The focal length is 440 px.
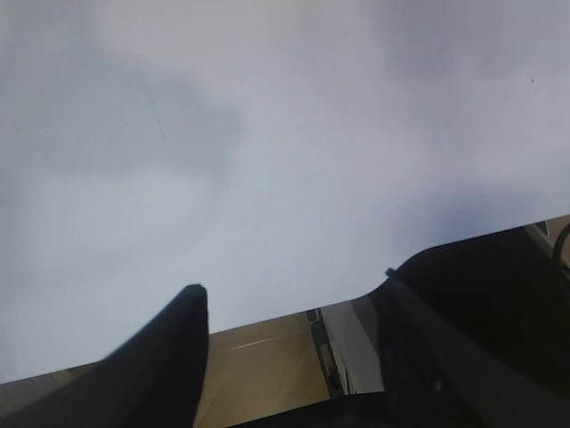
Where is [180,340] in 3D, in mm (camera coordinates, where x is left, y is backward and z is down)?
(22, -92, 30)

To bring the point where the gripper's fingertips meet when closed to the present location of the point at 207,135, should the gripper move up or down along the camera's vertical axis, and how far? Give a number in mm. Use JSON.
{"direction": "up", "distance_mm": 76}

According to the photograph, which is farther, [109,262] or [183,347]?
[109,262]

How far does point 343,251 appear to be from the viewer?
315 millimetres

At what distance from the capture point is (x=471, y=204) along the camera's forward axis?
310mm

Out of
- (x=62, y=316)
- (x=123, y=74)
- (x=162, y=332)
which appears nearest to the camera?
(x=162, y=332)

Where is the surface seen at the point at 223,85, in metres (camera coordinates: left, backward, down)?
(0.042, -0.294, -0.076)

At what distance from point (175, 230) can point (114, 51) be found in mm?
125

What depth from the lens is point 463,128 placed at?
0.300 metres

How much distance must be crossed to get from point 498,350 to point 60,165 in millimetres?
337

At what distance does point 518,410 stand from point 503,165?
27.2 cm

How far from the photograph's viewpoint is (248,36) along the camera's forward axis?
0.288 m

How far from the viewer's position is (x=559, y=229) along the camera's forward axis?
314 mm

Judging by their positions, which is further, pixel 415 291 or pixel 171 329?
pixel 415 291

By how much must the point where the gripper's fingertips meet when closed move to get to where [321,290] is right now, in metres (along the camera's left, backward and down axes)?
(-0.024, -0.199, 0.034)

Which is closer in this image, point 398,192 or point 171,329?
point 171,329

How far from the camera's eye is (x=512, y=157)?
0.304m

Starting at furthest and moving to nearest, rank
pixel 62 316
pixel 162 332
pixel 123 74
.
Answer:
pixel 62 316, pixel 123 74, pixel 162 332

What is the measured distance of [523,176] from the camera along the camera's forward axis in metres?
0.306

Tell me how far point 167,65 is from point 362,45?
129mm

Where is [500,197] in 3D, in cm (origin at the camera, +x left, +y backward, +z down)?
(-15.0, -30.9, -0.1)

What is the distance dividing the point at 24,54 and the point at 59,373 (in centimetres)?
22.6

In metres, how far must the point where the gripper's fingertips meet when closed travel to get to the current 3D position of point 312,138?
0.195

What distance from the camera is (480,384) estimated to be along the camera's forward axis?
0.239 ft

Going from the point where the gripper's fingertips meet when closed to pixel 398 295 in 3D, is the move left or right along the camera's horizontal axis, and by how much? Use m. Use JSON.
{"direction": "right", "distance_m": 0.026}

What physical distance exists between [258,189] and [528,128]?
0.619 feet

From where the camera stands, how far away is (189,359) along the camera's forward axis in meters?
0.100
